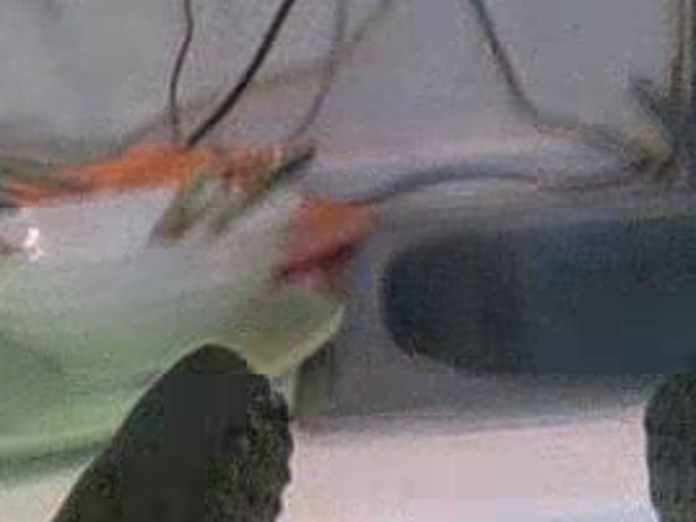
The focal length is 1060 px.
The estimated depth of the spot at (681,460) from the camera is 4 in.
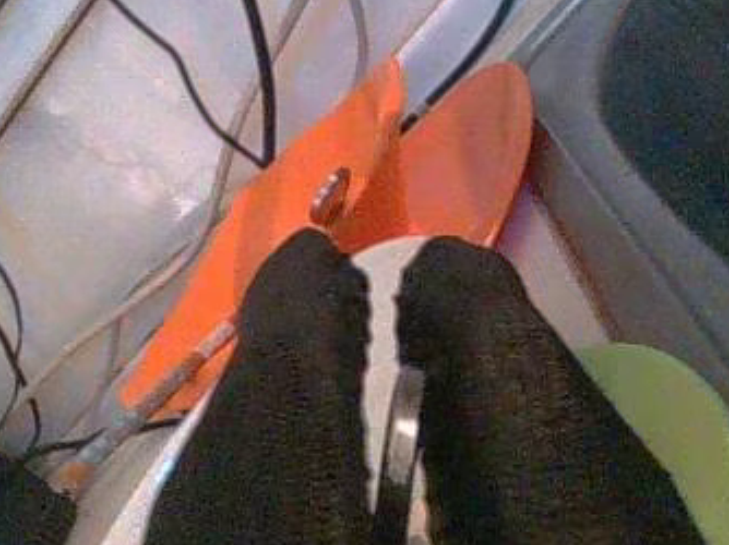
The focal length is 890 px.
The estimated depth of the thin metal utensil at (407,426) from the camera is 3 in.
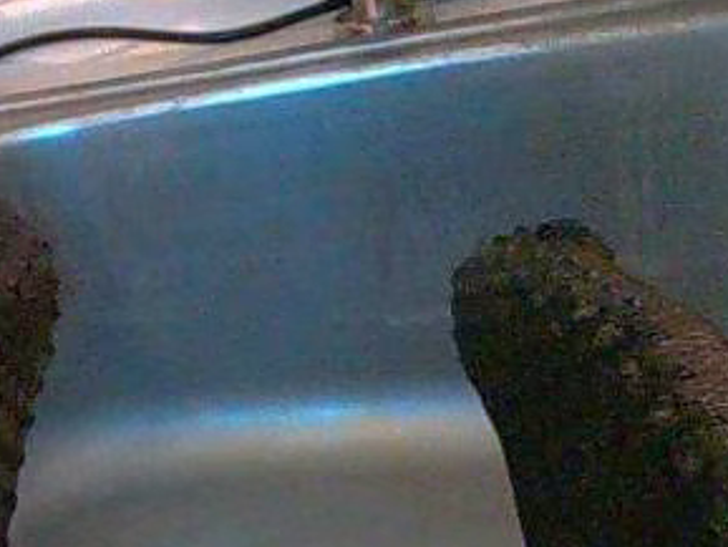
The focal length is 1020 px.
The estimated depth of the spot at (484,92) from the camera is 16 in.
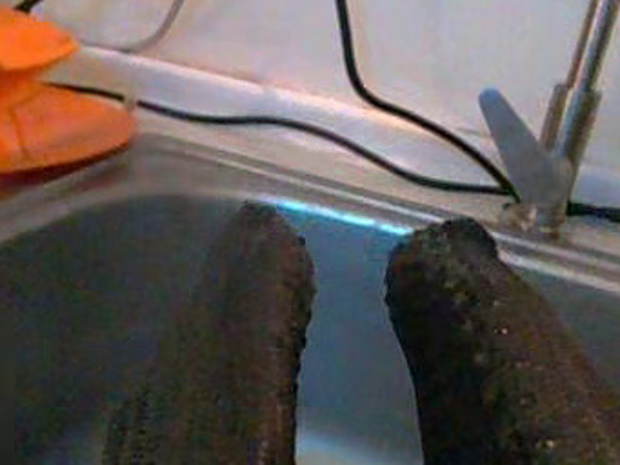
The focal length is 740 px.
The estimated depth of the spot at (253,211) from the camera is 4 in.
